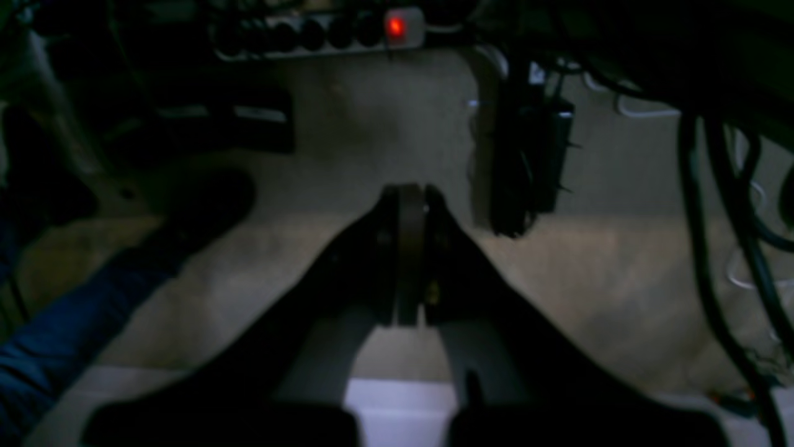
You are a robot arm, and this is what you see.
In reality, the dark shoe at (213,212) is 99 millimetres wide.
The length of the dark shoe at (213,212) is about 202 millimetres.
